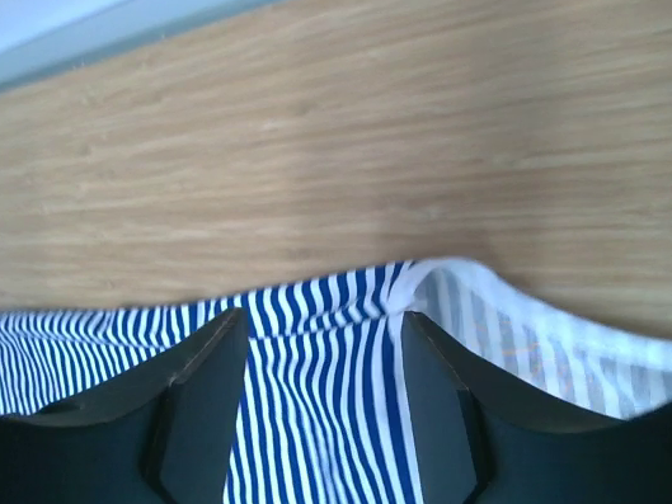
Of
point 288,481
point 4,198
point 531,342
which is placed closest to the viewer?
point 531,342

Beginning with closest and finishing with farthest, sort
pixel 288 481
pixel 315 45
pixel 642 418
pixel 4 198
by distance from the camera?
pixel 642 418 → pixel 315 45 → pixel 288 481 → pixel 4 198

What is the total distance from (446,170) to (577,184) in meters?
0.049

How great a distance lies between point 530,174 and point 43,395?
36.8 cm

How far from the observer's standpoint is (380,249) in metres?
0.220

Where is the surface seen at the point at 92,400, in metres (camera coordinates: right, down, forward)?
(-0.037, 0.023, 0.075)

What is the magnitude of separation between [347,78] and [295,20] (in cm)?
4.0

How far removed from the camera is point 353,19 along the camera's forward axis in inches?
8.50

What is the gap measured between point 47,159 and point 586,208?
0.330 m

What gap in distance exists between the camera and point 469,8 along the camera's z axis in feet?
0.630

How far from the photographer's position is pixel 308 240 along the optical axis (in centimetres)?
23.8

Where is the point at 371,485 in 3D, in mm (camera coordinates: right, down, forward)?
(17, 110, 231)

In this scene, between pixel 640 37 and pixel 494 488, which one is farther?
pixel 640 37

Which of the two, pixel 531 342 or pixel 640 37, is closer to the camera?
pixel 640 37

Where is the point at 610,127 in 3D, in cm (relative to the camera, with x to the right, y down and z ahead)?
(9.5, -4.3, 17.3)

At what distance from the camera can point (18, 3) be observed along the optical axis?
0.266 m

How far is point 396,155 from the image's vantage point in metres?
0.212

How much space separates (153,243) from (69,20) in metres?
0.137

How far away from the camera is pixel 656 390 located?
0.171 meters

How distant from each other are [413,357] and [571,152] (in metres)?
0.103

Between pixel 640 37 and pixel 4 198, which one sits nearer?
pixel 640 37

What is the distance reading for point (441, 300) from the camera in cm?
20.8

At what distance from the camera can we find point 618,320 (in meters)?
0.177
